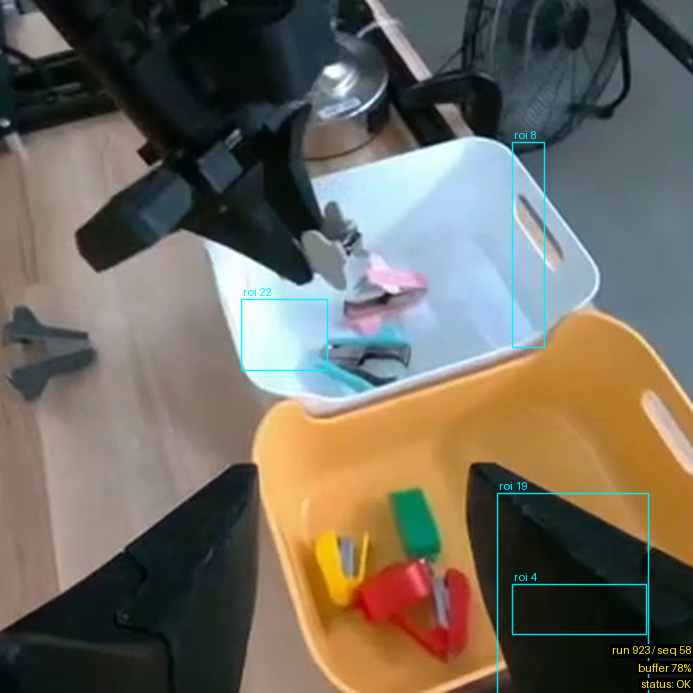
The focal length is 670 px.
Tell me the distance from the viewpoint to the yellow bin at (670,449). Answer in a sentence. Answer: The yellow bin at (670,449) sits 13.0 inches from the camera.
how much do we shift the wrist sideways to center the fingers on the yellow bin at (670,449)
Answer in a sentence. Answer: The left/right displacement of the yellow bin at (670,449) relative to the tool tip is 6.6 inches right.
